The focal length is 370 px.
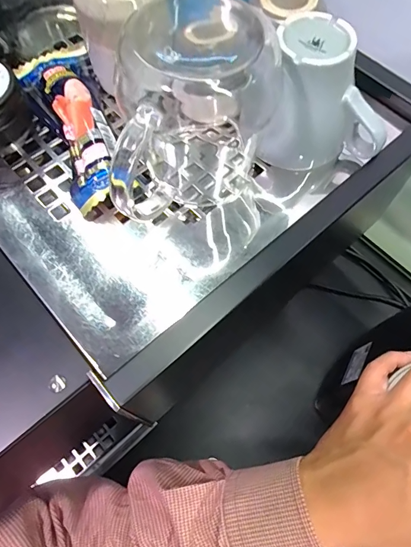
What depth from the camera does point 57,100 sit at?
0.943 feet

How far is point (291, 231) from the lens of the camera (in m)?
0.243

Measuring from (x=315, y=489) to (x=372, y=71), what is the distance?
317 mm

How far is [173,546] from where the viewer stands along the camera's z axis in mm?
268

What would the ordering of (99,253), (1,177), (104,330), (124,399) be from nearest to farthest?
(124,399), (104,330), (99,253), (1,177)

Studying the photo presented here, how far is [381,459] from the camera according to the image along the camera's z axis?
9.49 inches

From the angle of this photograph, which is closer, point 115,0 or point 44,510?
point 115,0

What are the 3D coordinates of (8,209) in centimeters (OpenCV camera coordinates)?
(-13.8, -4.5, 26.5)

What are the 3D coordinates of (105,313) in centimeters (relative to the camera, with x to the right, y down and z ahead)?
(-6.2, 2.5, 23.1)

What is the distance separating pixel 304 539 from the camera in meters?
0.241

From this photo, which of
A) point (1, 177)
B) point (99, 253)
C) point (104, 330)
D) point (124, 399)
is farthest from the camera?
point (1, 177)

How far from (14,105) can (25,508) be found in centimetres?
31.9

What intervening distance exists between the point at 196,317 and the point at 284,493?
0.476ft

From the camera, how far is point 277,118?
253 mm

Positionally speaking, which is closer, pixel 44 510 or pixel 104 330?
pixel 104 330

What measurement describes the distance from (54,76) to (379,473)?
1.218 ft

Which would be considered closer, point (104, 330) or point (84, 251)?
point (104, 330)

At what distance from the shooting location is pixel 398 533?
230 mm

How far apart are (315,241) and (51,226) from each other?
178 millimetres

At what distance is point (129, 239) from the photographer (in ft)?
0.867

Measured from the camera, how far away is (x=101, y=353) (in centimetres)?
22.0

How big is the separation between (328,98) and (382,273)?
461 millimetres

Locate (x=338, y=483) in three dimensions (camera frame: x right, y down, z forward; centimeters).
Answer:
(9.0, 14.2, 24.6)
